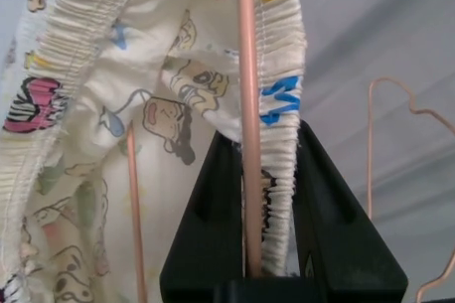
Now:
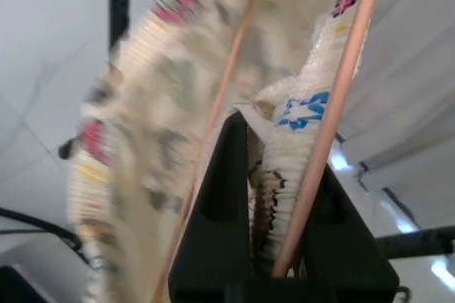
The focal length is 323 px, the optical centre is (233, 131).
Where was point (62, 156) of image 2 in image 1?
out of view
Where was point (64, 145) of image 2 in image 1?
out of view
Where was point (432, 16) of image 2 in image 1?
[345, 121]
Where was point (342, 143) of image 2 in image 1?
hidden
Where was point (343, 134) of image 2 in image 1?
hidden
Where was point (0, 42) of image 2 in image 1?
out of view
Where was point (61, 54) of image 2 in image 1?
out of view
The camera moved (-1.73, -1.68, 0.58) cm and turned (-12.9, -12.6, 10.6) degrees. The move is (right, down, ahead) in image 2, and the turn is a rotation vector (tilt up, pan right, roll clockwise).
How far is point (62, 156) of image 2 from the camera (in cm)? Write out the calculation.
In image 1: out of view, so can't triangulate
Depth by eye ≈ 101.2 cm
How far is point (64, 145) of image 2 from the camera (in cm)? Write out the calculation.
In image 1: out of view, so can't triangulate
Depth by eye ≈ 102.0 cm
